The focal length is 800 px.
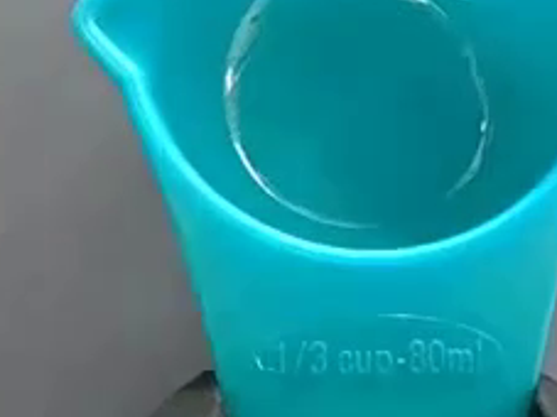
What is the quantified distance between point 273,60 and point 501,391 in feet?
0.214

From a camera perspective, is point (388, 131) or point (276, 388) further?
point (388, 131)

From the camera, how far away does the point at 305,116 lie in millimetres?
133

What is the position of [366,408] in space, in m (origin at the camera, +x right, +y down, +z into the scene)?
(0.012, 0.026, 0.102)

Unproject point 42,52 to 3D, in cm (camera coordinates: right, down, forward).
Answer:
(-4.5, -2.9, 15.9)

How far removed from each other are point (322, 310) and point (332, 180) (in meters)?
0.037

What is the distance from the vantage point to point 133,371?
143mm

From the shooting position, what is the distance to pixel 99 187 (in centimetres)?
15.2

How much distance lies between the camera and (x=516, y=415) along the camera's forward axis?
0.298ft

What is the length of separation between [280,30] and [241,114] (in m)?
0.015

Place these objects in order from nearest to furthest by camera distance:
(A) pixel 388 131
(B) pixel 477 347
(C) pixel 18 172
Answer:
(B) pixel 477 347, (A) pixel 388 131, (C) pixel 18 172

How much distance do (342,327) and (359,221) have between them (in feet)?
0.109

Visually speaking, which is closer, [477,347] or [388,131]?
[477,347]

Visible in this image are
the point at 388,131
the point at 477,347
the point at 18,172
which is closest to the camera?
the point at 477,347

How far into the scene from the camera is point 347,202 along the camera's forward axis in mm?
131

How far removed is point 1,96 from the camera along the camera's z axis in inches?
6.18

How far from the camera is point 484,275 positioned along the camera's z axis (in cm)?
9.9

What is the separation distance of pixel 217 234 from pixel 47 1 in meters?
0.085

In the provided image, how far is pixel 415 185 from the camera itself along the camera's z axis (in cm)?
13.0

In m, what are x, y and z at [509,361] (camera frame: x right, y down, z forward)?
(0.029, 0.020, 0.099)

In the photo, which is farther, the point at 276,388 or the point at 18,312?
the point at 18,312

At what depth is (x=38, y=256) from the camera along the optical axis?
149 mm

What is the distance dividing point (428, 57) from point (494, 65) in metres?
0.011
